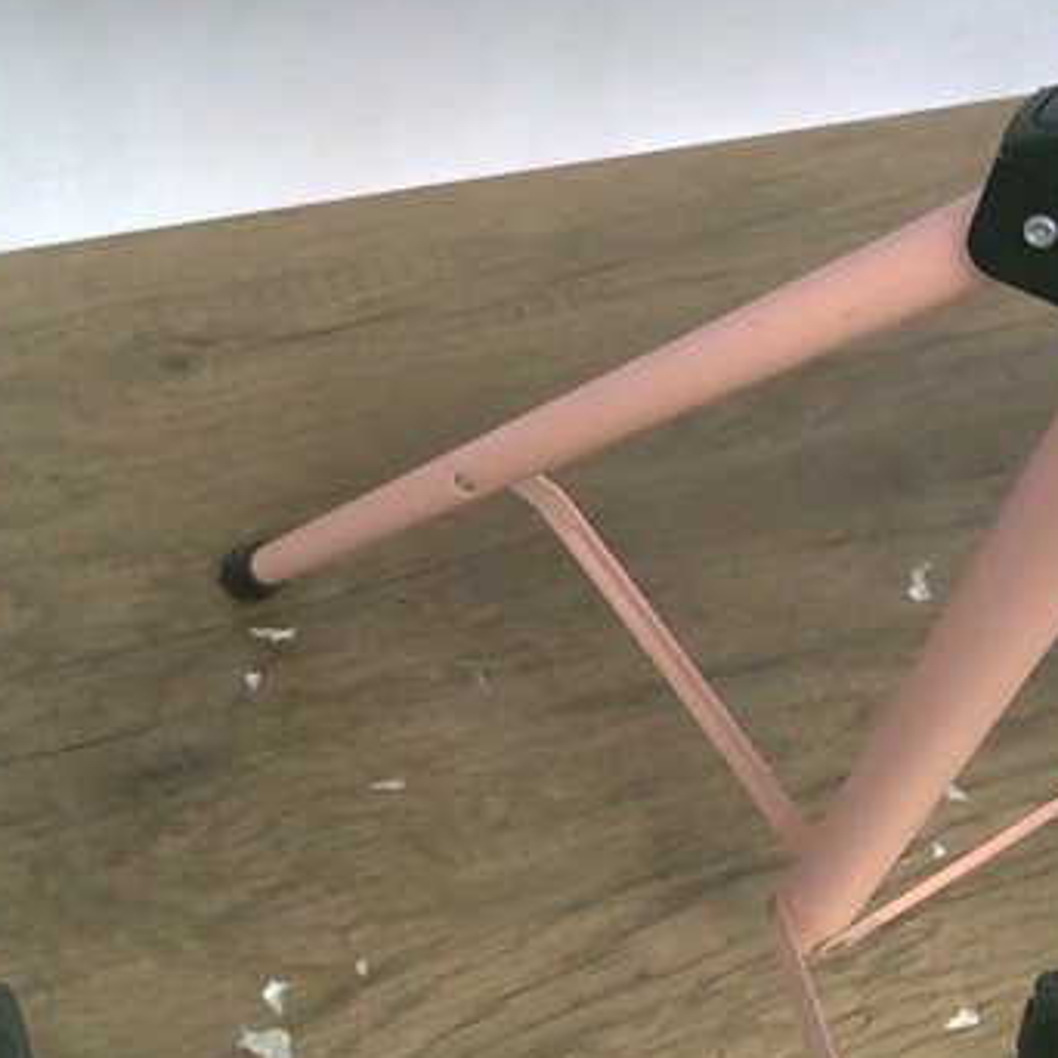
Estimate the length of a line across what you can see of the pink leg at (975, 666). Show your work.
Real size ≈ 1.8 cm
Edges: (929, 639), (1017, 691)
Size in pixels = sqrt((1017 - 929)^2 + (691 - 639)^2) = 102 px
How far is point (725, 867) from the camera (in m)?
0.371
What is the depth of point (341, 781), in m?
0.381
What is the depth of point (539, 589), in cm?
43.3
